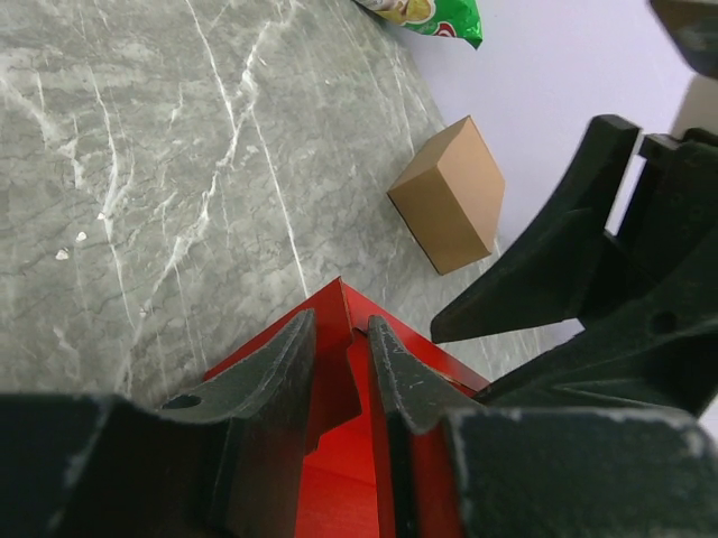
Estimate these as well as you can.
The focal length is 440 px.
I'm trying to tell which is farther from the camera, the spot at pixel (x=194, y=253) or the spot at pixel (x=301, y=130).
spot at pixel (x=301, y=130)
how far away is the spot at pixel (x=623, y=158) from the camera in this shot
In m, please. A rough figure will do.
0.17
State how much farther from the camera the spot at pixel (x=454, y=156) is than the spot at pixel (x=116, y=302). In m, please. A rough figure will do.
0.23
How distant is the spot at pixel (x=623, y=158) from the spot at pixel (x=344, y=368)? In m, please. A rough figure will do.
0.13
